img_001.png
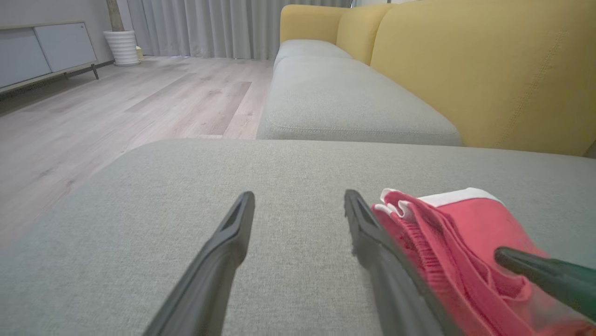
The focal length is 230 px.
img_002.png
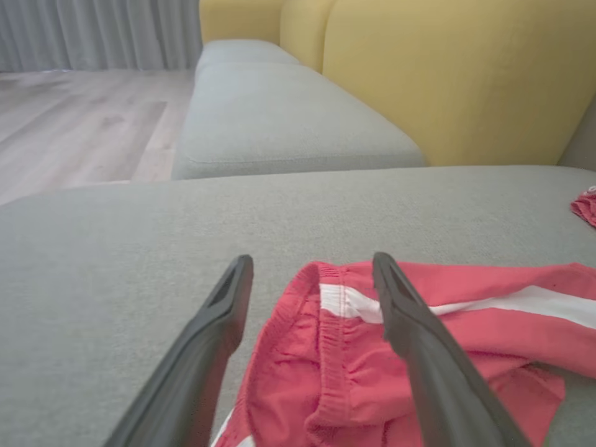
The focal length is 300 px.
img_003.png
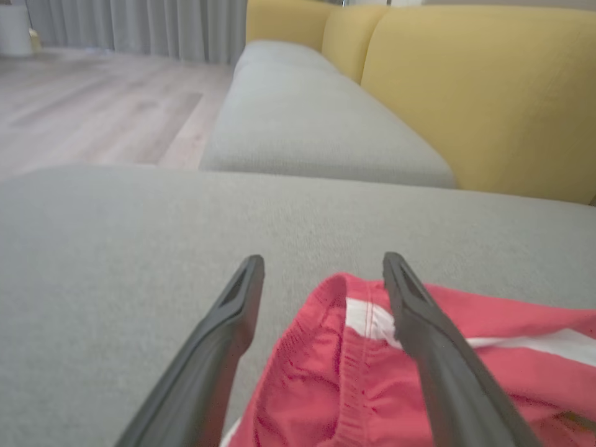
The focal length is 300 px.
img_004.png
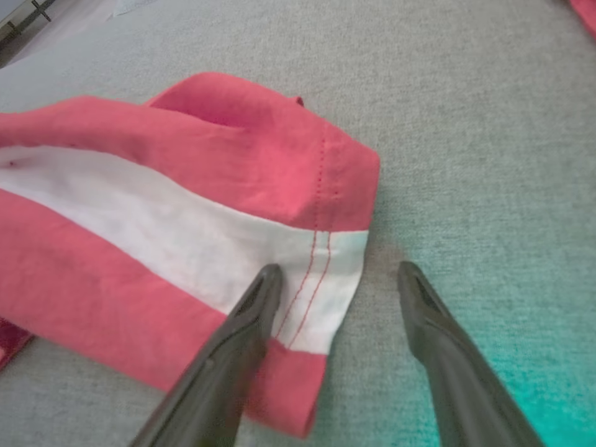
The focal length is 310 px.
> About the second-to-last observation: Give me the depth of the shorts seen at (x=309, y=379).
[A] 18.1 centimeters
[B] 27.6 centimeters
[A]
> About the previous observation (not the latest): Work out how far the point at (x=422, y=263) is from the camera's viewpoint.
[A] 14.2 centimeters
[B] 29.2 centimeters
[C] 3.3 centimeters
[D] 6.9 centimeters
[B]
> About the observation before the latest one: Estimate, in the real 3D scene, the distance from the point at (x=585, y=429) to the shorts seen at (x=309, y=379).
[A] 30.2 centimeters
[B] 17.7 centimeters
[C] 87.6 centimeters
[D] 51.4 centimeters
[B]
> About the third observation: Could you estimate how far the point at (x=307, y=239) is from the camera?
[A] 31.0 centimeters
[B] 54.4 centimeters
[A]
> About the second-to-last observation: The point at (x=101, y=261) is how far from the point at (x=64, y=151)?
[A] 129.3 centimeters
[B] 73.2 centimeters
[A]
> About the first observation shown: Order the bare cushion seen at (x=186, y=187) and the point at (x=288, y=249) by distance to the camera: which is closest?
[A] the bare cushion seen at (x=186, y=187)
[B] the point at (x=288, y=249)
[B]
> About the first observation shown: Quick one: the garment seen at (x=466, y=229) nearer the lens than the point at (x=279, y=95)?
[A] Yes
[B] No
[A]
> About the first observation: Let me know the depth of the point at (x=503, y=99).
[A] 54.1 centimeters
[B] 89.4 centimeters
[A]
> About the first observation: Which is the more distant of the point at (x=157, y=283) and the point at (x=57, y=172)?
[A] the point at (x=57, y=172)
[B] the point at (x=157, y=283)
[A]
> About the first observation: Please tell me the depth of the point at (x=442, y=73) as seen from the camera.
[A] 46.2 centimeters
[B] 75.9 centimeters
[B]
